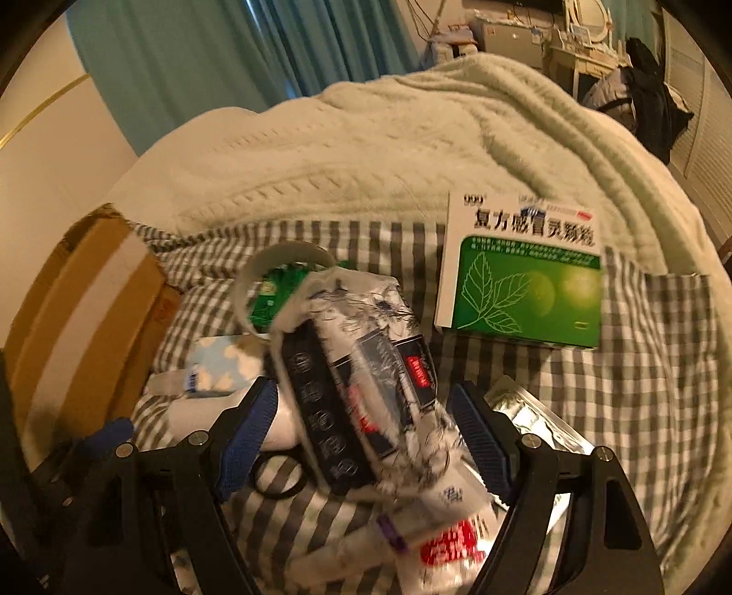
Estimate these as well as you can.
Prompt: Which one's nearer, the patterned packet at column 362, row 389 or the point at column 370, row 73? Return JSON.
Response: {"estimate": "patterned packet at column 362, row 389"}

Prompt: Find the distance between the green medicine box and the camera. Report lengths in centimeters. Return JSON.
Response: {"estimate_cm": 12.1}

Prompt: Is the camera more than 9 cm away from the point at column 422, row 318? Return JSON.
Response: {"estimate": true}

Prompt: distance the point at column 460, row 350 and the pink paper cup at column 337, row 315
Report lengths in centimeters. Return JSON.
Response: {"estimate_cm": null}

